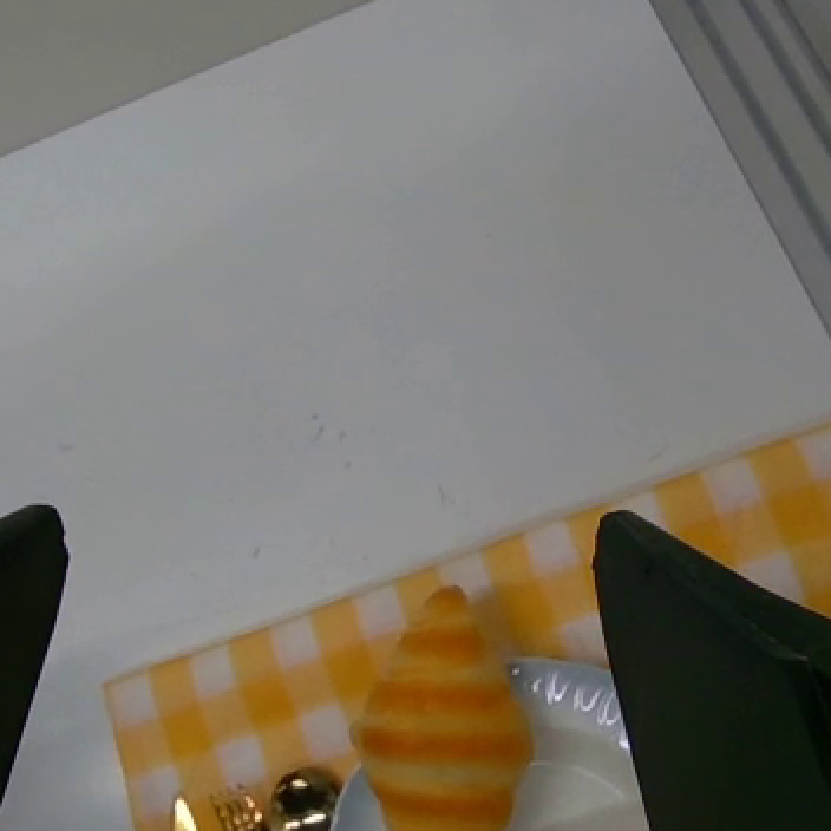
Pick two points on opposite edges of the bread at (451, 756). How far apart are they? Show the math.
Physical size ≈ 7.7 cm
Opposite edges: (372, 786), (529, 727)
Apparent size = √((529 - 372)² + (786 - 727)²) = 168 px
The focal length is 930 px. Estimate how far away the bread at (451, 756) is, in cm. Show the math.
Depth = focal length · physical size / apparent size = 930 · 7.7 / 168 = 42.6 cm
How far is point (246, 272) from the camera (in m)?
0.611
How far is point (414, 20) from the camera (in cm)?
64.1
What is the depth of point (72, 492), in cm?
59.2
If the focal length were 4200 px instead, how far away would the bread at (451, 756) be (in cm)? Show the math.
Depth = focal length · physical size / apparent size = 4200 · 7.7 / 168 = 192.5 cm
